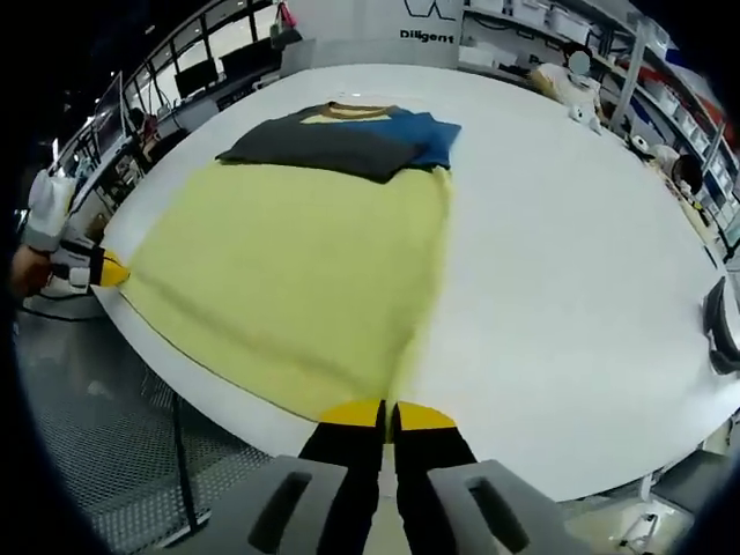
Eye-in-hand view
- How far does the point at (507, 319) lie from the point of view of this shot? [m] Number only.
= 0.151
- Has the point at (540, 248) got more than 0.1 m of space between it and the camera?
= yep
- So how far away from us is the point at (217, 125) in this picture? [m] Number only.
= 0.416
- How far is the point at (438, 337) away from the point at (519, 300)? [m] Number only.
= 0.069
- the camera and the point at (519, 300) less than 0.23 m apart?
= yep
